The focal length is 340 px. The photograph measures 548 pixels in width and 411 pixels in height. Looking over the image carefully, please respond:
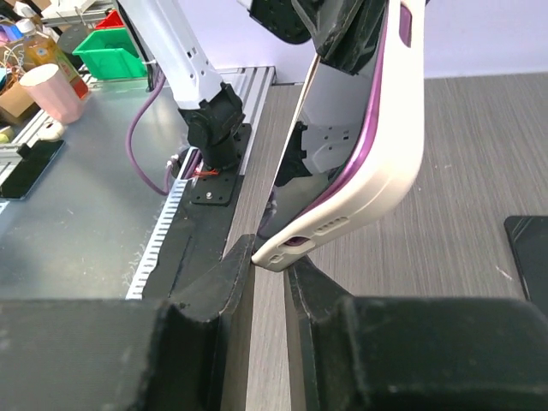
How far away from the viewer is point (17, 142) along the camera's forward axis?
0.747m

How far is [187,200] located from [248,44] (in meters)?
0.413

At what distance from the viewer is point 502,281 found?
408 millimetres

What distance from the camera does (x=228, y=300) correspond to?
0.078 meters

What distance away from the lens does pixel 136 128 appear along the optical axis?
0.730 meters

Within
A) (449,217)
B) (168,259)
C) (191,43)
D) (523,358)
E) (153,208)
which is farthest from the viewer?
(153,208)

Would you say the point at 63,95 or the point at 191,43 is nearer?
the point at 191,43

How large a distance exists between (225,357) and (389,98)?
62 millimetres

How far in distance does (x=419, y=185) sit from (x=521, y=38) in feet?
1.350

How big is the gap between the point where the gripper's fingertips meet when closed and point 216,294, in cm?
6.8

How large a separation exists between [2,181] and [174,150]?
14.23 inches

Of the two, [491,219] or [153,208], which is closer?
[491,219]

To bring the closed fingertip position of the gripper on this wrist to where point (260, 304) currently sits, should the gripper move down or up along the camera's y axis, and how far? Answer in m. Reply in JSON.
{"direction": "down", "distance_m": 0.112}

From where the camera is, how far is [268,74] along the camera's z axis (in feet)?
2.549

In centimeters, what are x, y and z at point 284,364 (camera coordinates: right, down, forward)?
(1.1, 18.6, 39.1)

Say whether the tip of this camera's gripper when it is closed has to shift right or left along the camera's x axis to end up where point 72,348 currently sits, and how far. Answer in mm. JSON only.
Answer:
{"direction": "left", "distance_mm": 16}

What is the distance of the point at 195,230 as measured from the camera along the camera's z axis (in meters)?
0.529

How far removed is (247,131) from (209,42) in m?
0.273

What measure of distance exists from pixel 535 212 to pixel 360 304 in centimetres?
54.8

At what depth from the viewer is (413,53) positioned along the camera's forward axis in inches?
3.16

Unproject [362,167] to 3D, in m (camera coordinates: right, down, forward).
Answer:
(0.019, -0.008, 0.071)

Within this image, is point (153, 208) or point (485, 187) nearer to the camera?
point (485, 187)

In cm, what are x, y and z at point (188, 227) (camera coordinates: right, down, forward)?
(-13.8, 3.5, 53.5)

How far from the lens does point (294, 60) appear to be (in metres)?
0.771

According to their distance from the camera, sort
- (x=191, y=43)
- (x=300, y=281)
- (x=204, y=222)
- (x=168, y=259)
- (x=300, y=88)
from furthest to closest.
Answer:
(x=300, y=88), (x=204, y=222), (x=168, y=259), (x=191, y=43), (x=300, y=281)

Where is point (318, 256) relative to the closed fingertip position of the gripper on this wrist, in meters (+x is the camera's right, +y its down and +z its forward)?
(0.064, 0.054, 0.320)

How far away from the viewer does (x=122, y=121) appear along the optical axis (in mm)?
754
